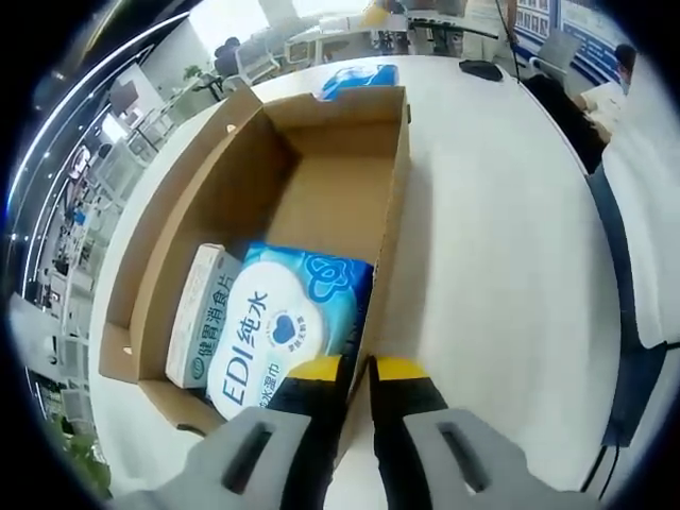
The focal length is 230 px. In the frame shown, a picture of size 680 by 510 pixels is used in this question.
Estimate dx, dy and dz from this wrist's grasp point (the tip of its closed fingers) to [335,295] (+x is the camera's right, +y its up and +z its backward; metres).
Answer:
(-0.008, 0.028, -0.003)

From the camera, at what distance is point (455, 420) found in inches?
2.10

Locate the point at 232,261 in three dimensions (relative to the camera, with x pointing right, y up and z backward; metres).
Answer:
(-0.098, -0.004, -0.162)

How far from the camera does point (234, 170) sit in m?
0.18

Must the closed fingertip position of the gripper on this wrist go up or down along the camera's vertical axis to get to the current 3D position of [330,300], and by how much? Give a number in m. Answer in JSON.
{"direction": "up", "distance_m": 0.026}

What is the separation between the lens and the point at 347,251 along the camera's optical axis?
0.637ft

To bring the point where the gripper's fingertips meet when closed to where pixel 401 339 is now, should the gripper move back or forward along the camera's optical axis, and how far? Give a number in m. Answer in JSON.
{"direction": "forward", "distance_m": 0.035}

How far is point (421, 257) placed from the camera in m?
0.18

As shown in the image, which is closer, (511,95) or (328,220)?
(328,220)

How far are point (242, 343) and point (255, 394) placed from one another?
1.26 inches

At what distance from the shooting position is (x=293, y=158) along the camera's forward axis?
0.26 meters

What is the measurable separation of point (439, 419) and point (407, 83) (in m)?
0.46

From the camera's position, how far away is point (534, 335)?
13.2 cm

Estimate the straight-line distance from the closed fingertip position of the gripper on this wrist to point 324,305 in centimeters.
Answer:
2.7

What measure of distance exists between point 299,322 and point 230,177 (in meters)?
0.15

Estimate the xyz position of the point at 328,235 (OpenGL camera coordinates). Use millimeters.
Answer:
(-23, 20, -205)

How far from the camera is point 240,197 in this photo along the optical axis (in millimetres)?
192

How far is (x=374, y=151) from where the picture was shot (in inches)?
8.86

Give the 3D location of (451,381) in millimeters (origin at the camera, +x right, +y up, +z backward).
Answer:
(73, -93, -137)

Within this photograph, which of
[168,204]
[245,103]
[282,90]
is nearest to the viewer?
[245,103]

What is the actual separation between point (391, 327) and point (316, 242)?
10.1cm

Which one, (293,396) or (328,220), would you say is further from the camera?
(328,220)

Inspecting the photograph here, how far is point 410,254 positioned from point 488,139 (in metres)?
0.20

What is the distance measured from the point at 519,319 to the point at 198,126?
0.86m

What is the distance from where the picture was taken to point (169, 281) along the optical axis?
0.13 meters

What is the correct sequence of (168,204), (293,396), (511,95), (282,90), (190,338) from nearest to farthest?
(293,396)
(190,338)
(168,204)
(511,95)
(282,90)

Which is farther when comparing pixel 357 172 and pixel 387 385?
pixel 357 172
